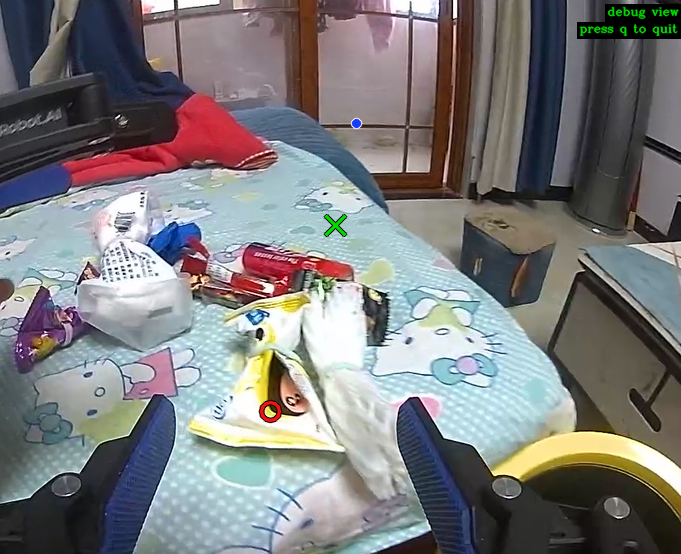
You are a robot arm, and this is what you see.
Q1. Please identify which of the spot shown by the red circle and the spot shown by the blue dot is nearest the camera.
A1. spot shown by the red circle

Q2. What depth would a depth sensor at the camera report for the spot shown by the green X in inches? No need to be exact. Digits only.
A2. 18

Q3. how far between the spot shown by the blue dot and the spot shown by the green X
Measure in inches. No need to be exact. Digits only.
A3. 69

